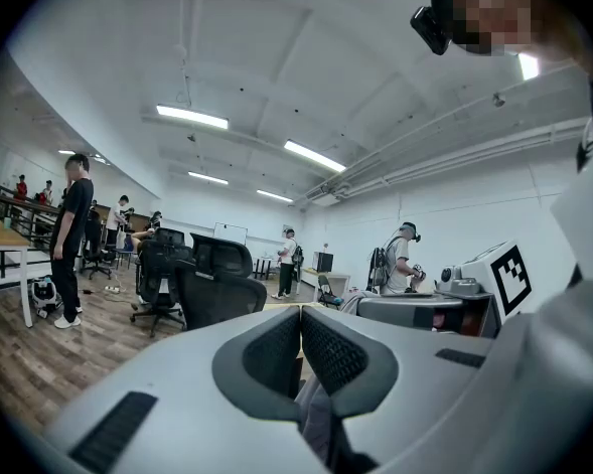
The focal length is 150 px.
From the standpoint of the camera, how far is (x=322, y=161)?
8.990 feet

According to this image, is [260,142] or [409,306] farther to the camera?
[260,142]

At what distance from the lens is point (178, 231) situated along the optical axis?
1429 mm

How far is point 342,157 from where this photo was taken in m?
3.63

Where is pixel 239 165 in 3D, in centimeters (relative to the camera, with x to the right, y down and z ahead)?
(-188.0, -232.8, 449.1)

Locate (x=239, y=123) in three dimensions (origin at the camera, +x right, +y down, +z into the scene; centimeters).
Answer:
(-131.7, -258.9, 283.4)

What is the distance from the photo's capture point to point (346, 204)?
4.46m

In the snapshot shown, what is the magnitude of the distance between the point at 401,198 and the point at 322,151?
2.24m

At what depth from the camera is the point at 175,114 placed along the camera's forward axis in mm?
1649

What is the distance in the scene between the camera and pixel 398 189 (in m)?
3.02

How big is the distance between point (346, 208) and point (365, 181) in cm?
111.5

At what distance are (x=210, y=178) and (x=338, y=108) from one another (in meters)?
4.05

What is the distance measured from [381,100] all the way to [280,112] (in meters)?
1.95

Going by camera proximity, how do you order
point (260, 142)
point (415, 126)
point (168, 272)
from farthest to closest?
point (260, 142), point (415, 126), point (168, 272)

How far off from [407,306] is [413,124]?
3792 mm

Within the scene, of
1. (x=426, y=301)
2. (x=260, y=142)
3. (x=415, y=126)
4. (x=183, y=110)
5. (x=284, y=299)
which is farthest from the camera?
(x=284, y=299)

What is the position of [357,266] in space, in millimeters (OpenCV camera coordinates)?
(1582, 764, 3744)

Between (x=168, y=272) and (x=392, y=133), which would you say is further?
(x=392, y=133)

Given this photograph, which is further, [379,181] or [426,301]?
[379,181]

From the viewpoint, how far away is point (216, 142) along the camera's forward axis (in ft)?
11.24

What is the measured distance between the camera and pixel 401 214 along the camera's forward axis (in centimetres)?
290.3

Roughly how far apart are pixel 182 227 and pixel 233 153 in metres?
3.18

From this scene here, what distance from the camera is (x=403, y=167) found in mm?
2506
